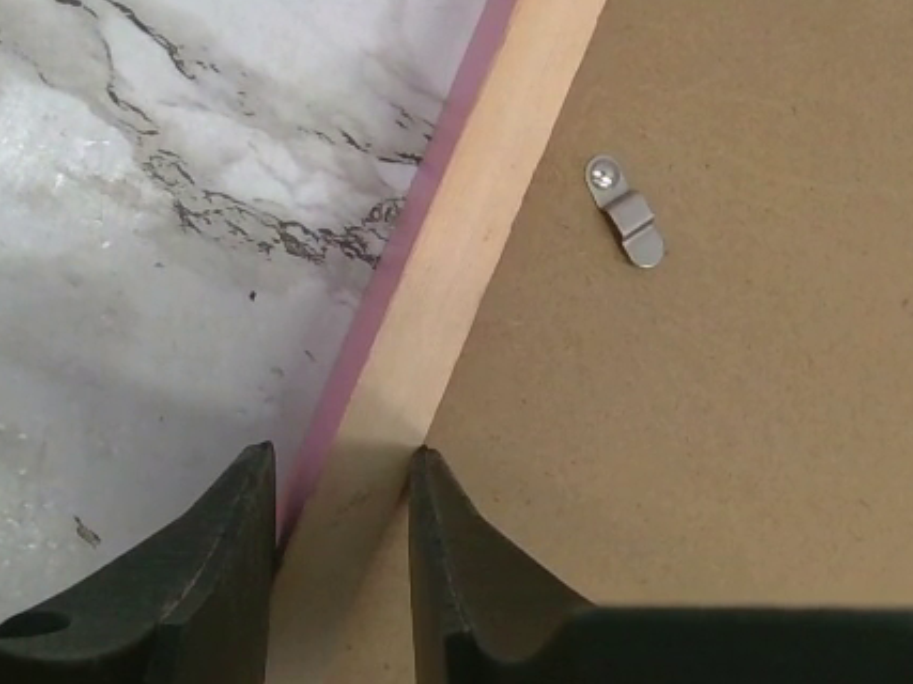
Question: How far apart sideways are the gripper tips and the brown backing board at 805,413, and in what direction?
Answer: right: 95 millimetres

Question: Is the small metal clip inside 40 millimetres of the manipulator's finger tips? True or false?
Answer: false

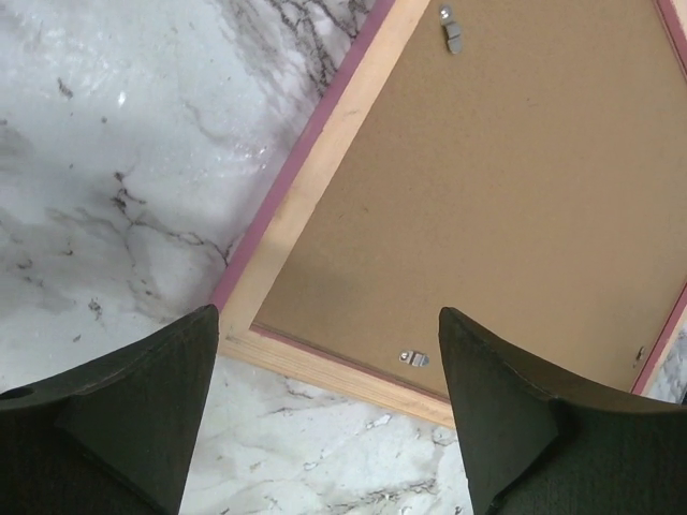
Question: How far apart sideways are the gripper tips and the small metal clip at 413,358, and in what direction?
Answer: right: 48 millimetres

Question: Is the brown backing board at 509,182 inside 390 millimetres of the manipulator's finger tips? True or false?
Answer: true

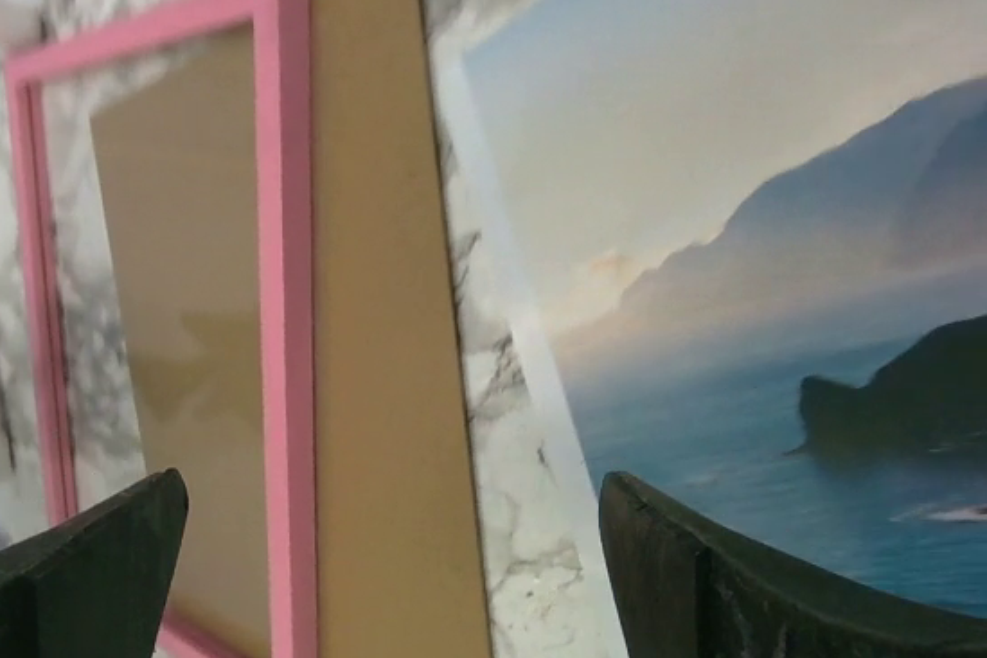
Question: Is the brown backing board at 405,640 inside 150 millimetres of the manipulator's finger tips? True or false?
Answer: false

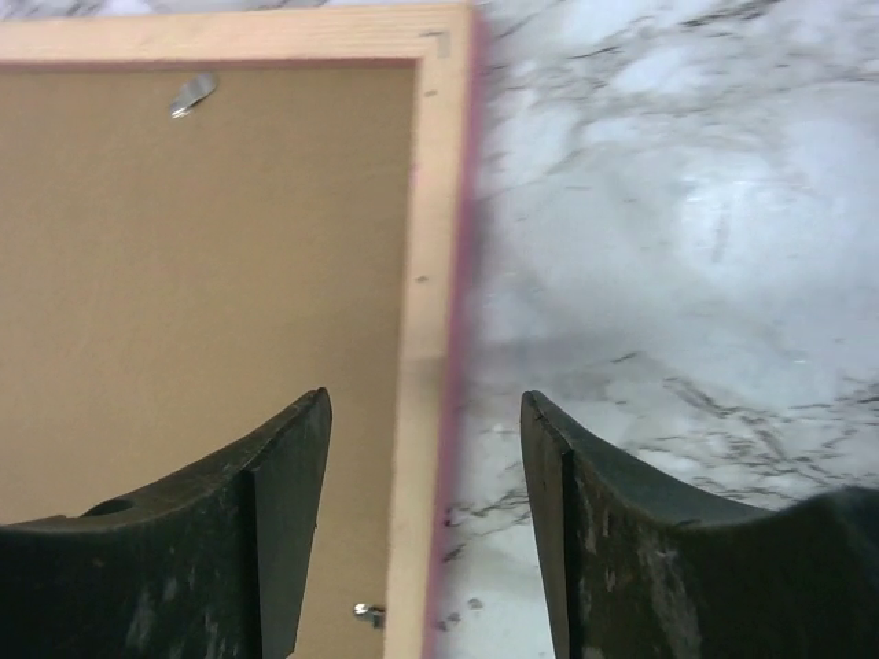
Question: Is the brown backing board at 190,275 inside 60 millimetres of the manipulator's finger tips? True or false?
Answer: false

